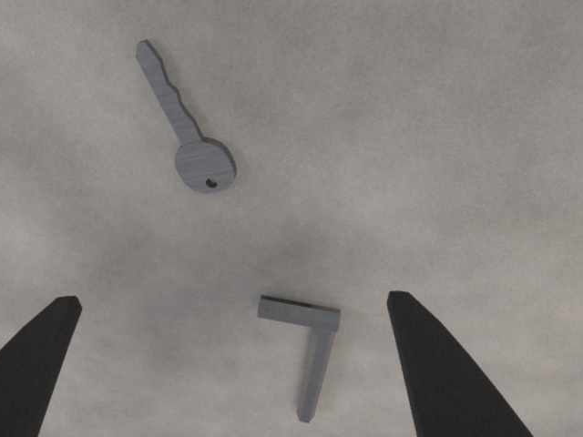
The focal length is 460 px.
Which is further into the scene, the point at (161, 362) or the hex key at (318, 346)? The point at (161, 362)
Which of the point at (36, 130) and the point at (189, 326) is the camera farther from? The point at (189, 326)
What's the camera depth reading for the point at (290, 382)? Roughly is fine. 235 millimeters
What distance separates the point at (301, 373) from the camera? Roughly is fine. 228 millimeters
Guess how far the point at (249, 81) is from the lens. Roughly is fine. 136 millimeters
